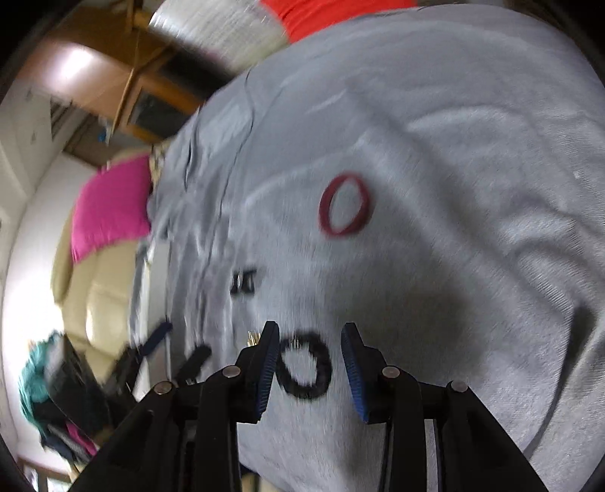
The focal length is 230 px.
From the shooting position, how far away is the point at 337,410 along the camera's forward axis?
0.138m

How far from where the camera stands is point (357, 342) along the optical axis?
96 mm

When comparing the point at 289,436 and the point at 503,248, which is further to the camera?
the point at 289,436

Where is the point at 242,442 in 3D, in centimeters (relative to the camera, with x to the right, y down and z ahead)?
(-6.6, 18.1, 18.4)

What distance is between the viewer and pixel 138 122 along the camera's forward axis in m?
0.730

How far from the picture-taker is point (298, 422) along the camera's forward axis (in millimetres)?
154

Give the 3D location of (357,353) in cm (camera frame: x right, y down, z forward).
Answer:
(2.1, 3.5, 8.8)

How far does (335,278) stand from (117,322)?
0.821 meters

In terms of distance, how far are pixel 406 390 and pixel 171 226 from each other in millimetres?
613

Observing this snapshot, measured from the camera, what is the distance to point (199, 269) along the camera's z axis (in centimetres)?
33.4

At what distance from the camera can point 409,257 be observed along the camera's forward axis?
137 millimetres

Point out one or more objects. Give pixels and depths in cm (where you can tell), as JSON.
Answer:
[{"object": "black scrunchie", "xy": [304, 369], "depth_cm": 16.5}, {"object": "cream sofa", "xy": [94, 295]}, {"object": "red bangle", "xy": [346, 210]}]

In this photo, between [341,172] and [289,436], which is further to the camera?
[341,172]

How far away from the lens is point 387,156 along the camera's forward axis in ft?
0.541

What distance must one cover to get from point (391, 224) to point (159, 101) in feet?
3.506

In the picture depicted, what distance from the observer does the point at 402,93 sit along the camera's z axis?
176 mm

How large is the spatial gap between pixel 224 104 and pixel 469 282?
64.5 centimetres

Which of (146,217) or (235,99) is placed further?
(146,217)
